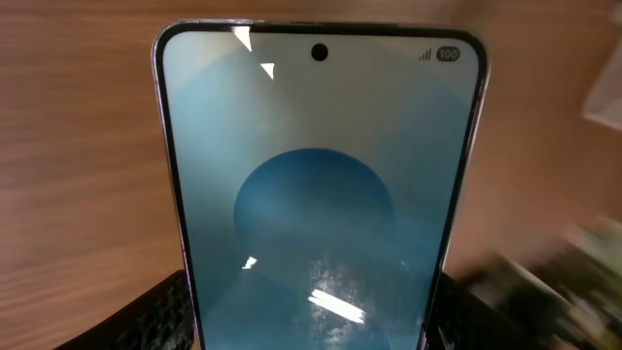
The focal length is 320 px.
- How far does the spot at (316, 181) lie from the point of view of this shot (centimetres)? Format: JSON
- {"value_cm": 7.5}
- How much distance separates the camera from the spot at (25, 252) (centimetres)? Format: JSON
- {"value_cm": 14.6}
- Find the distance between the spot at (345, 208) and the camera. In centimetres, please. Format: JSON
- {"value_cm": 7.7}
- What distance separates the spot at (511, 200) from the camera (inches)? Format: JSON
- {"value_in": 15.3}
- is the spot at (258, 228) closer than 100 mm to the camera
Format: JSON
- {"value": true}
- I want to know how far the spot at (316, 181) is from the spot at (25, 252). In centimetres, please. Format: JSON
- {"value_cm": 15.7}
